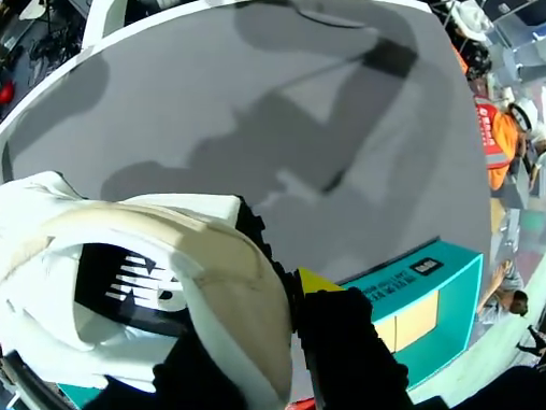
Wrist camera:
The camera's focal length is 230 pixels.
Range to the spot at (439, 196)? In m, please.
0.420 m

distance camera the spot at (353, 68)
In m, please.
0.372 m

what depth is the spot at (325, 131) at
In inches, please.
15.0 in

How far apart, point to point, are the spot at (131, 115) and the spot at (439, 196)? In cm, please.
67.1 cm

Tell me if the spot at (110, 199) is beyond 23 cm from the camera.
yes

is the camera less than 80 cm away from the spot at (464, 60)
no

